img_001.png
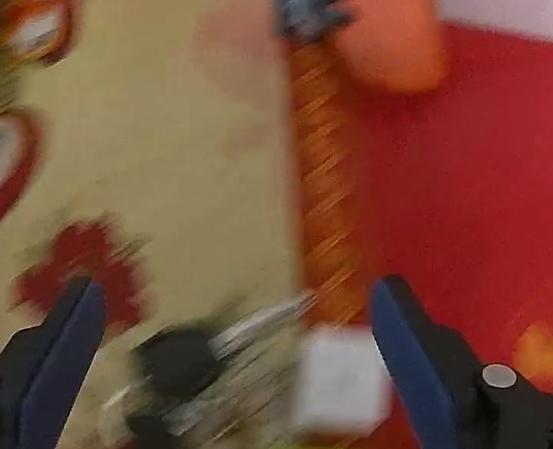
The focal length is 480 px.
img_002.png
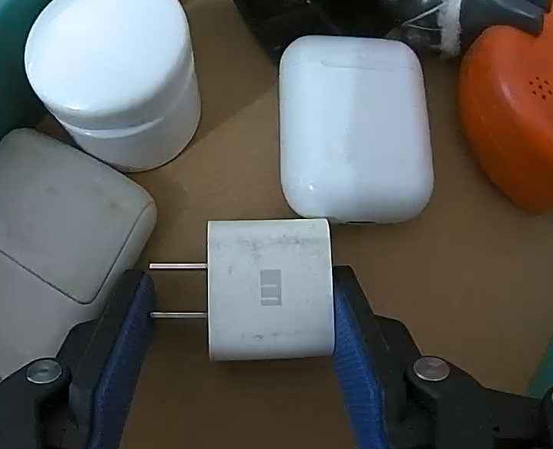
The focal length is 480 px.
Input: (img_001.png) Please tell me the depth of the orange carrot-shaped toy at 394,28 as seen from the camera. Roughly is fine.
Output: 18 cm
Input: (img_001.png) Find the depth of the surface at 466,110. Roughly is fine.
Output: 21 cm
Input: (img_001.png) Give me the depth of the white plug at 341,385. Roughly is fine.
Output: 16 cm
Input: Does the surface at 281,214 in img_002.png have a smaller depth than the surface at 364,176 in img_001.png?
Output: yes
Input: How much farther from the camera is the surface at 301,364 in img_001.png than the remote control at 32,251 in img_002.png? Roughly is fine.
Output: 5 cm
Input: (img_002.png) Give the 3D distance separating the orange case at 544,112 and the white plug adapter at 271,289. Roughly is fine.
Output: 8 cm
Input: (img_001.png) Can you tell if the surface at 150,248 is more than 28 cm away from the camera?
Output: no
